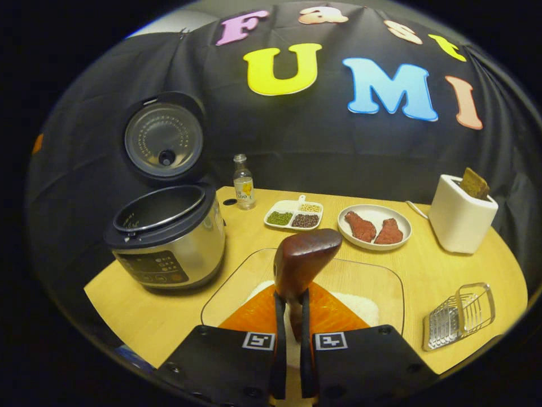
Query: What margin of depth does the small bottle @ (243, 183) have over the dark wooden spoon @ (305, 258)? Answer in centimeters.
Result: 47.7 centimetres
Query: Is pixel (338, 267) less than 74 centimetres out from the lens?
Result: yes
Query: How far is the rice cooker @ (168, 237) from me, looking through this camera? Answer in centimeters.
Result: 22.0 centimetres
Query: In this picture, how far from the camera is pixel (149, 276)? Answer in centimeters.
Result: 23.1 centimetres
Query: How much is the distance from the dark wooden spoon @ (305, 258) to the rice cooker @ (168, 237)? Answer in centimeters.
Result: 21.7 centimetres
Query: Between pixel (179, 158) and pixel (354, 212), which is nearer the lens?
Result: pixel (179, 158)
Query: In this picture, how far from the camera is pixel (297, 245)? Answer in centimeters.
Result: 7.9 centimetres
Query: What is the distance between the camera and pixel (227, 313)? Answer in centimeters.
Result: 23.6 centimetres
